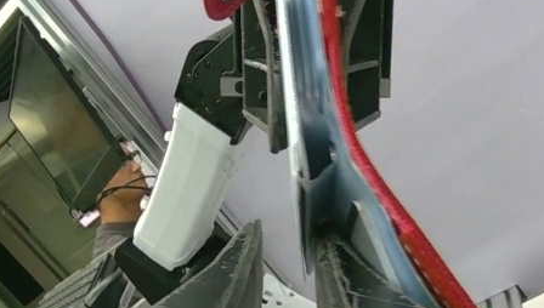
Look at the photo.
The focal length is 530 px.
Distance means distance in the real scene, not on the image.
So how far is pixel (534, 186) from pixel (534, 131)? about 7.5 cm
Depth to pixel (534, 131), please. about 64.9 cm
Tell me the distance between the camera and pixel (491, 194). about 69.1 cm
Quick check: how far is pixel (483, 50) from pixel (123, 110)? about 49.3 cm
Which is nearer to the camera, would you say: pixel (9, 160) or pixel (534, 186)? pixel (534, 186)
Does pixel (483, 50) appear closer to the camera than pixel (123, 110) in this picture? yes
